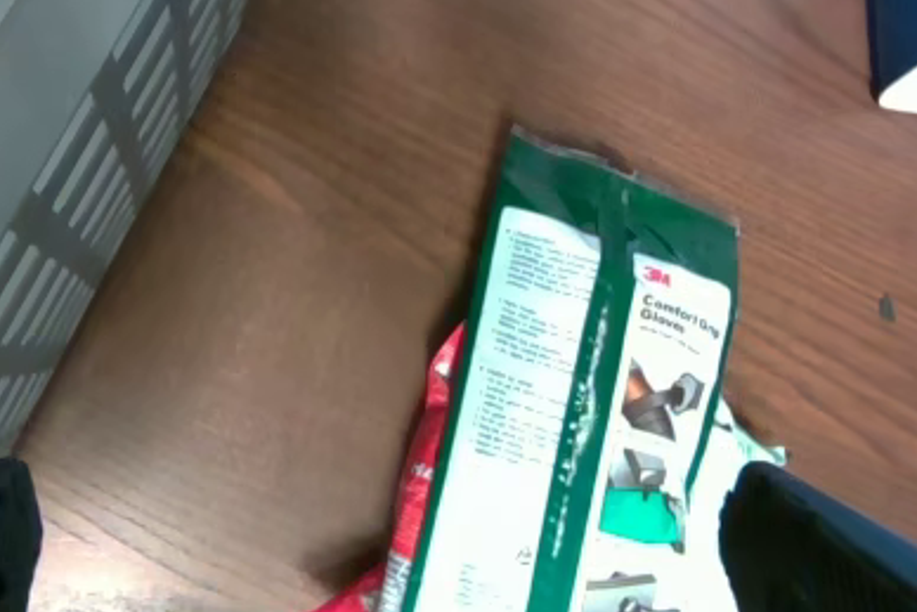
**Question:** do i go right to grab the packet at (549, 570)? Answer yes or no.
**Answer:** yes

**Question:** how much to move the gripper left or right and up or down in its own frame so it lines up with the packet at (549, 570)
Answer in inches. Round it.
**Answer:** It's 3 inches right and 8 inches down.

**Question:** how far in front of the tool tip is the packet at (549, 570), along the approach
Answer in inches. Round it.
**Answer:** Close to 6 inches.

